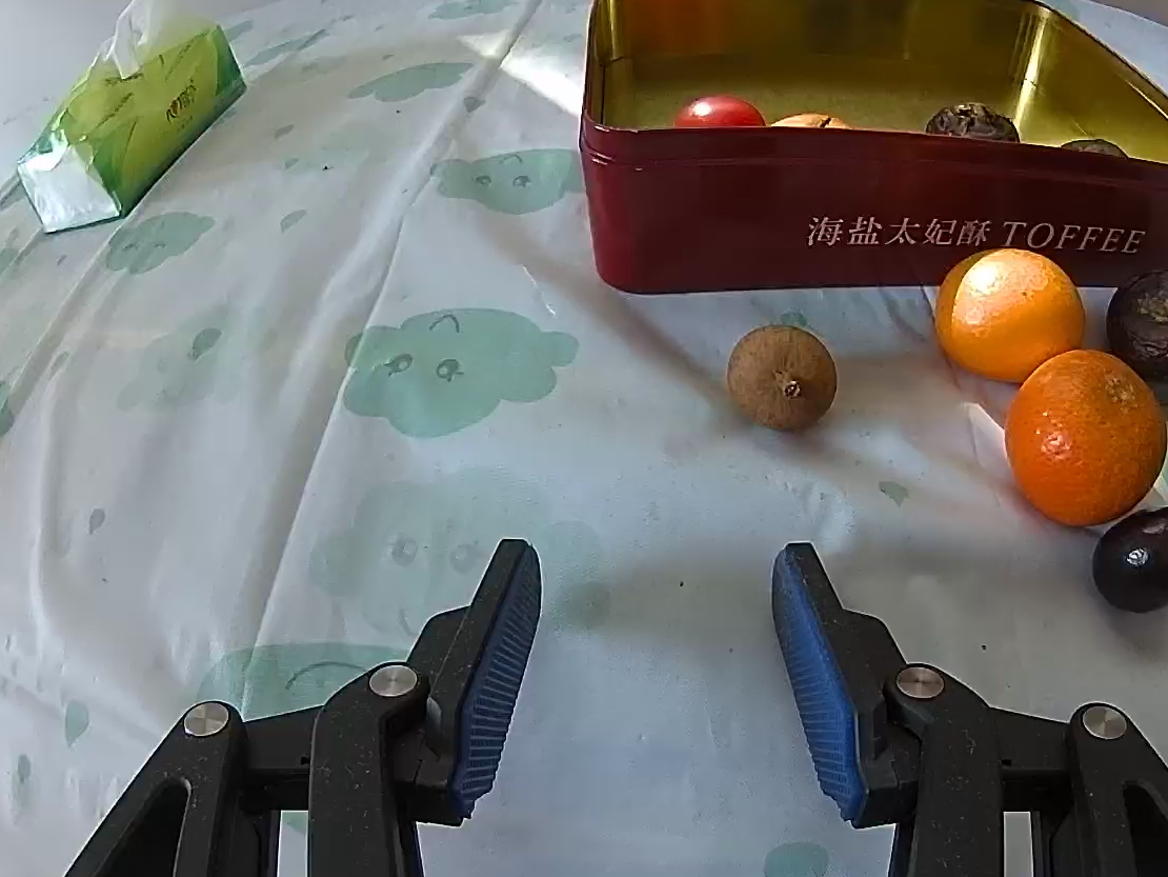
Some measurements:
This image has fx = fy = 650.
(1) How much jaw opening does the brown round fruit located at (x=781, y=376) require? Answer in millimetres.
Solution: about 25 millimetres
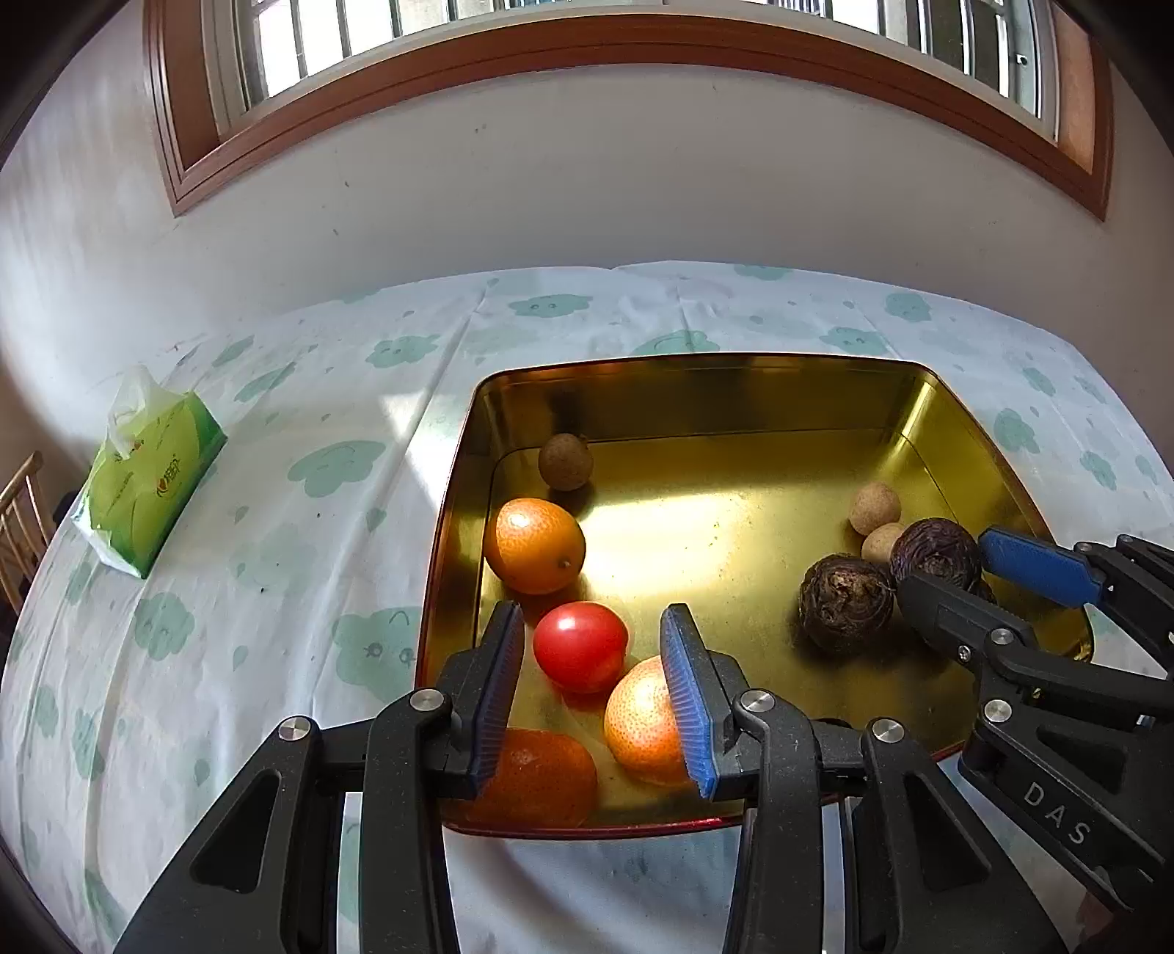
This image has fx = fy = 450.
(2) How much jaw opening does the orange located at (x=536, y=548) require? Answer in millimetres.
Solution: about 36 millimetres
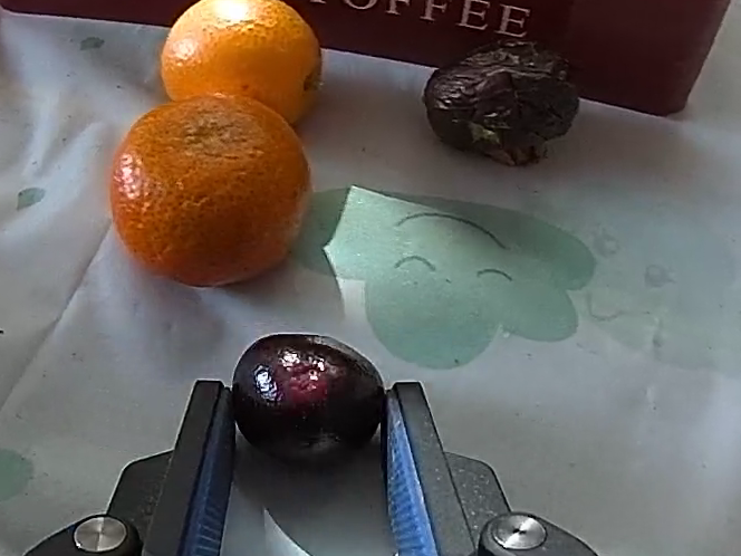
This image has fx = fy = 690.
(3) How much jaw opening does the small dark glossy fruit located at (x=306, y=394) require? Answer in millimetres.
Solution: about 26 millimetres
